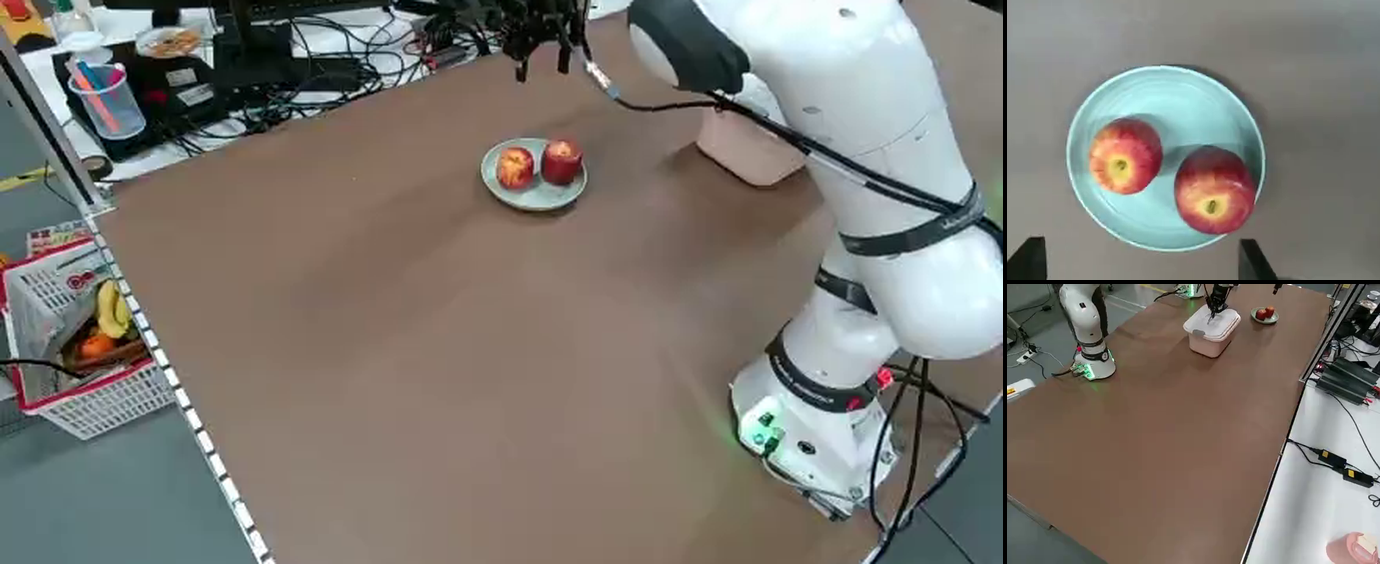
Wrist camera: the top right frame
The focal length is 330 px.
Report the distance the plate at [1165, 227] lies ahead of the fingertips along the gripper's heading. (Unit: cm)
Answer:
20.1
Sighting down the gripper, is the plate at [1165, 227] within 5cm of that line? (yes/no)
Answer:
no
